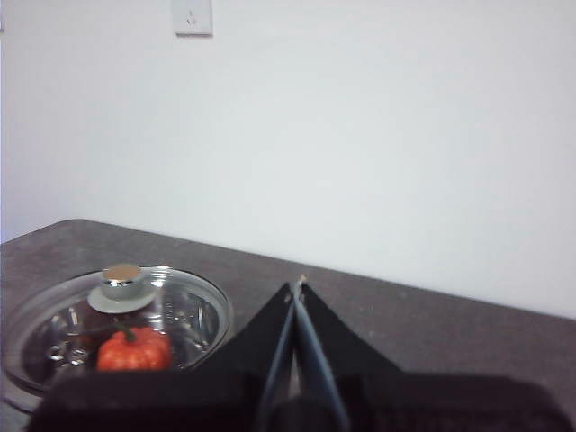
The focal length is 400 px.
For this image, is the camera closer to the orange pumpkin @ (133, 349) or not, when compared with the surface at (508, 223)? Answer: yes
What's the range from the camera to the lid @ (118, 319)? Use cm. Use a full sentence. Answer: From where the picture was taken, the lid @ (118, 319) is about 43.5cm away.
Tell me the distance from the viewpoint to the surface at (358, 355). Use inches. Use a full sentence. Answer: The camera sees the surface at (358, 355) at a depth of 3.4in.
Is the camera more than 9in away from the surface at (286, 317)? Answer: no
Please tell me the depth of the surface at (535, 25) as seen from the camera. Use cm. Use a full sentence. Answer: From the viewpoint of this photo, the surface at (535, 25) is 62.7cm away.
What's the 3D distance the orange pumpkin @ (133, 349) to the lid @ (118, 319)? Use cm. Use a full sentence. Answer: The straight-line distance between the orange pumpkin @ (133, 349) and the lid @ (118, 319) is 4.7cm.
